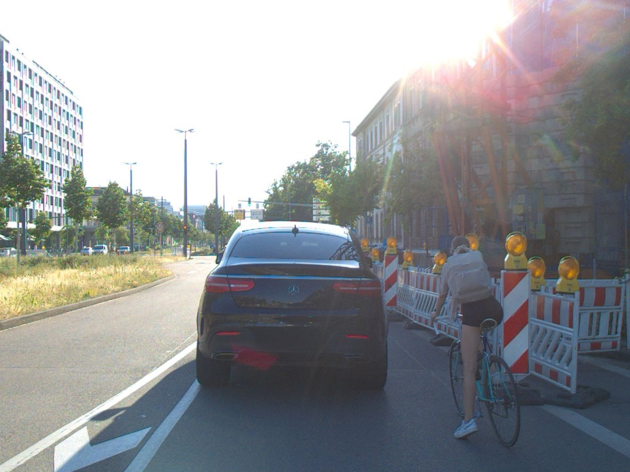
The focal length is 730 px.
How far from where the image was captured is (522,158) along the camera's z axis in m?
17.2

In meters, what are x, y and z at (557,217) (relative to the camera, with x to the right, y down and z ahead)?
(5.49, -0.41, 16.65)

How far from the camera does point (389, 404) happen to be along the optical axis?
7212 millimetres

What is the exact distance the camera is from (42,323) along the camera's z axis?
13258 millimetres

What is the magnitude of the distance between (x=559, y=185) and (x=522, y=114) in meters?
1.96

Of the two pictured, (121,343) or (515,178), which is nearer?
(121,343)

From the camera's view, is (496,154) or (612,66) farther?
(496,154)

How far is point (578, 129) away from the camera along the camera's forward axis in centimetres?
1345

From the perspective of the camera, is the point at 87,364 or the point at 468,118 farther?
the point at 468,118

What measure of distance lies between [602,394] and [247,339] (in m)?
3.64

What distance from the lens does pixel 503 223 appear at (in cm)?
1524

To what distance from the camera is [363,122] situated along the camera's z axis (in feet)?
219

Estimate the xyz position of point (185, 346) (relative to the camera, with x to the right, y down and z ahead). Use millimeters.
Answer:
(-1882, 1536, 10675)

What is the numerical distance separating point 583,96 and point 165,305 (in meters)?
10.3

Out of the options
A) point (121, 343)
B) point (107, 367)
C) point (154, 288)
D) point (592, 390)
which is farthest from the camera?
point (154, 288)

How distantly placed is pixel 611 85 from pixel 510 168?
4131 mm

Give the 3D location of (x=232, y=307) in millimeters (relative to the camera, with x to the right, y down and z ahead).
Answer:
(-790, 650, 7040)

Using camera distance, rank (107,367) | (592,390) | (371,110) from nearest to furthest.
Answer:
(592,390), (107,367), (371,110)

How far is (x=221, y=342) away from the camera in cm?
697

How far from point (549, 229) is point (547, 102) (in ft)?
9.26

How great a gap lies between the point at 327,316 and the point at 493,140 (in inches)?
350

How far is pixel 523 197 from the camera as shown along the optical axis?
15.1 metres

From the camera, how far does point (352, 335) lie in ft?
23.1
